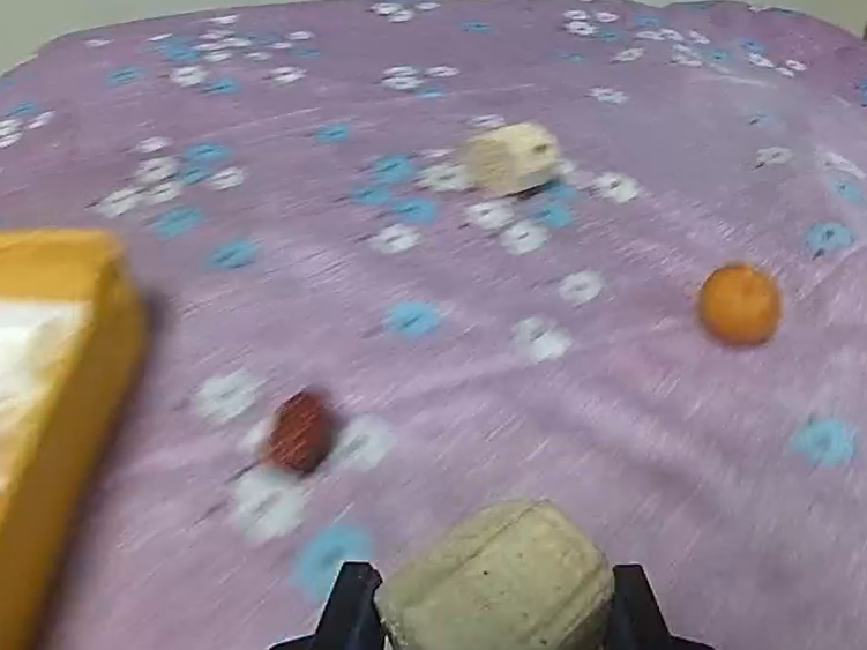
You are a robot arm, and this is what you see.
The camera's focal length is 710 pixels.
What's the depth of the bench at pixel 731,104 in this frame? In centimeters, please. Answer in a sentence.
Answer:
The estimated depth of the bench at pixel 731,104 from the camera is 41.0 cm.
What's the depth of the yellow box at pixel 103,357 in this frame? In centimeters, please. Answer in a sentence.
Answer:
The estimated depth of the yellow box at pixel 103,357 from the camera is 20.4 cm.
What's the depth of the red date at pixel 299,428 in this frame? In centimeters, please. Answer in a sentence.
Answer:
The estimated depth of the red date at pixel 299,428 from the camera is 20.4 cm.
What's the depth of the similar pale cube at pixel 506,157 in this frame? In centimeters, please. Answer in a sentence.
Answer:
The estimated depth of the similar pale cube at pixel 506,157 from the camera is 30.3 cm.
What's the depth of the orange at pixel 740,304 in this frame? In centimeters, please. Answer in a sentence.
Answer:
The estimated depth of the orange at pixel 740,304 from the camera is 24.3 cm.
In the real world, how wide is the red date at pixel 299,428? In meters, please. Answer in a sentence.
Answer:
Side to side, the width of the red date at pixel 299,428 is about 0.021 m.
